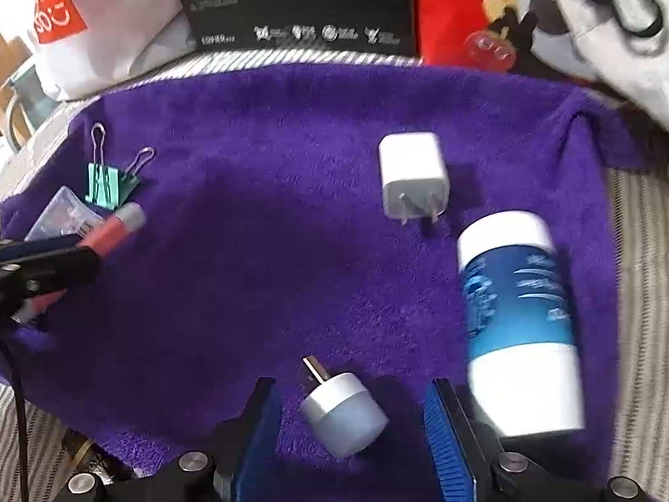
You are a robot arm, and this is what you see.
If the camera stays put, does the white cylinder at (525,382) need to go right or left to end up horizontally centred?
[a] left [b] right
a
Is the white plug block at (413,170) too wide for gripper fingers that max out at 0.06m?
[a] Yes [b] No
b
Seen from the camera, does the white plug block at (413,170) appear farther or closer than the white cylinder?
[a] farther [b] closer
a
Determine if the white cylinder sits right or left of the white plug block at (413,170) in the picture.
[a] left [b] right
b
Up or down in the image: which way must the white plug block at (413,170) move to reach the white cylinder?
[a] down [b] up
a
